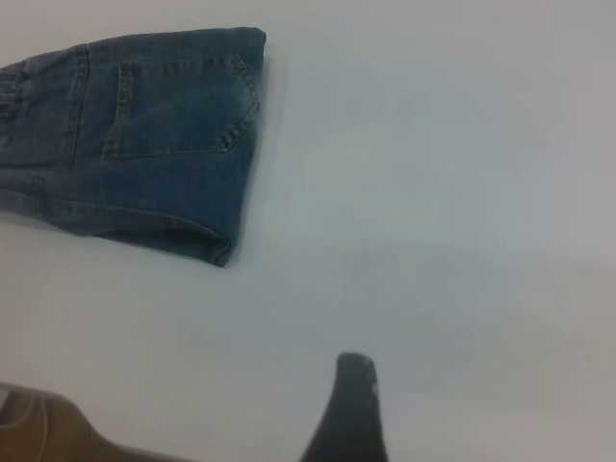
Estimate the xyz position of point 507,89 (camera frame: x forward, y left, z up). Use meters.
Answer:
(0.553, -0.192, 0.138)

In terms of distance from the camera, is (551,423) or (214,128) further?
(214,128)

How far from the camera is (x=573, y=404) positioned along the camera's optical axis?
404 millimetres

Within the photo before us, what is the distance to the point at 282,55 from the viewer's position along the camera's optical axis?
2.004 ft

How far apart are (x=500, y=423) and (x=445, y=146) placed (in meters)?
0.245

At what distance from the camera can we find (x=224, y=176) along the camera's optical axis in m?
0.523

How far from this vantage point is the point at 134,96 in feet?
1.886

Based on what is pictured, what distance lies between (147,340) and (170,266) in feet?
0.218

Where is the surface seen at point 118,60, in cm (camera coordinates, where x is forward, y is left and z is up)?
(59.7, 18.6, 17.9)

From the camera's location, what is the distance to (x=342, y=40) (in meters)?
0.610

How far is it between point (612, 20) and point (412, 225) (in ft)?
1.017

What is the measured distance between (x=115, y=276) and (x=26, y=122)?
0.661ft

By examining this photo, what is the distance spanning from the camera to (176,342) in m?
0.454

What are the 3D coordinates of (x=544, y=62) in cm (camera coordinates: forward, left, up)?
(56.5, -23.1, 16.7)

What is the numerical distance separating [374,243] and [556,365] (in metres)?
0.161

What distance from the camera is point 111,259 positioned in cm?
50.1

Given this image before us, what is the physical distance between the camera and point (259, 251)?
1.612ft

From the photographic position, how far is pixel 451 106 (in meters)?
0.552

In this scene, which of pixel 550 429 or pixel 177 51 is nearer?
pixel 550 429

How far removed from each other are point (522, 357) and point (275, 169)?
0.260m
